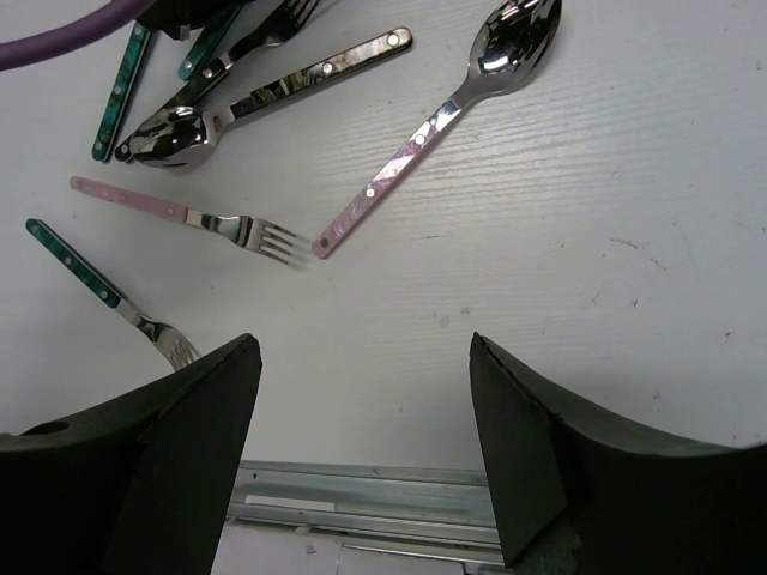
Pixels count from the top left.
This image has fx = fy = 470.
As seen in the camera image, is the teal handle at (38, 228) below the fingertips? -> no
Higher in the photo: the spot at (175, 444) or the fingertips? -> the fingertips
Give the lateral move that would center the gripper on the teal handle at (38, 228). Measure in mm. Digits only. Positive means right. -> -285
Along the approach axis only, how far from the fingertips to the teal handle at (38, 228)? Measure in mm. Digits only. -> 206
